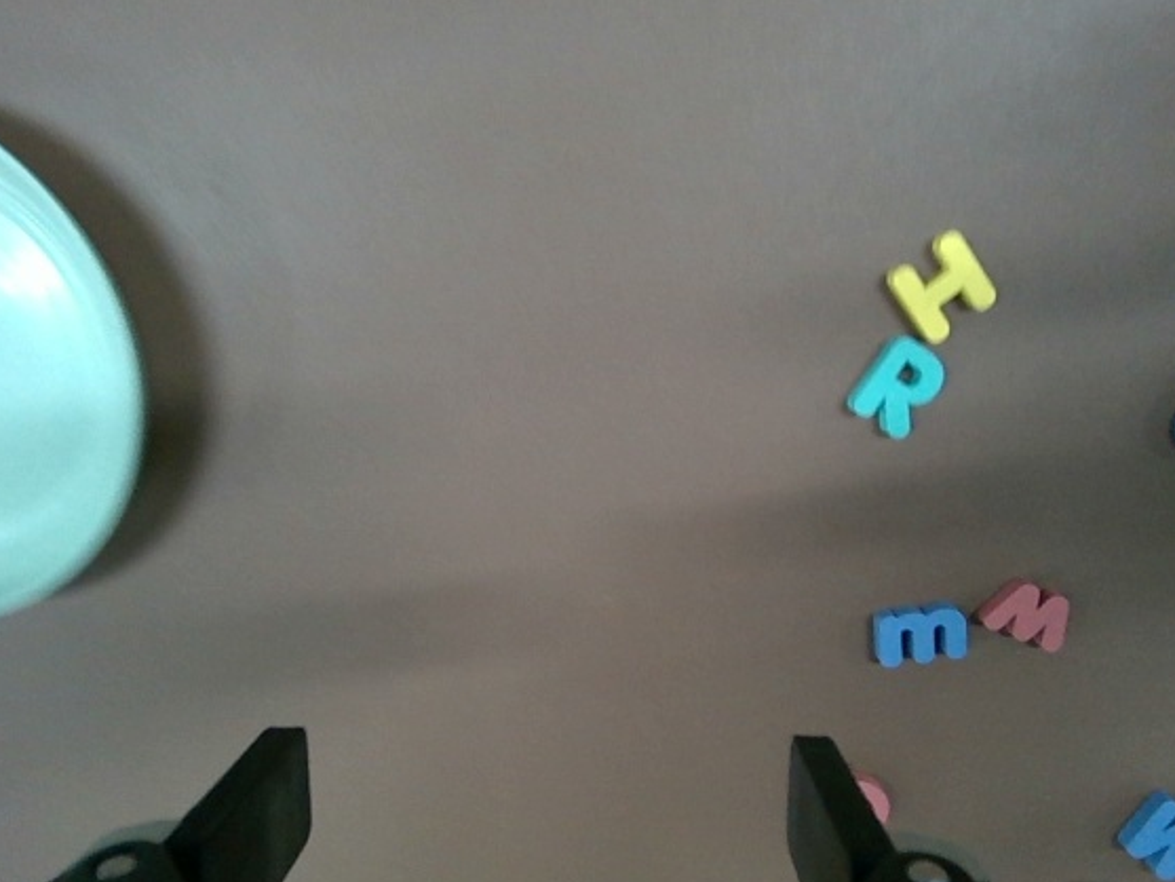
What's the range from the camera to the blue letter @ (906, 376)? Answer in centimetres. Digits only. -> 31.8
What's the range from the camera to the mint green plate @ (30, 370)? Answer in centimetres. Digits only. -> 31.3
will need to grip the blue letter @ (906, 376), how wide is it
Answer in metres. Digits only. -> 0.025
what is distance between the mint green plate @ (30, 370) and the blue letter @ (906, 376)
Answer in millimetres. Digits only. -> 339
